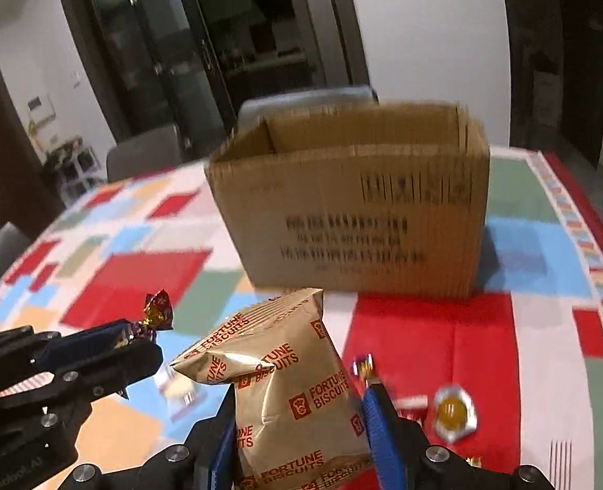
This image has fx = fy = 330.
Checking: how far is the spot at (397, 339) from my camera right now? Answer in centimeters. It's roughly 26.8 centimeters from the lens.
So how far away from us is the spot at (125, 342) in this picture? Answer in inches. 5.6 inches.
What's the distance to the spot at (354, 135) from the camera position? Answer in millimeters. Estimated at 359 millimeters.
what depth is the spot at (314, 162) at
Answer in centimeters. I'd say 23.8 centimeters.
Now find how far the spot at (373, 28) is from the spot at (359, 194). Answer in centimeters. I get 121.3 centimeters.
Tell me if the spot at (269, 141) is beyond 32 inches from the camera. No.
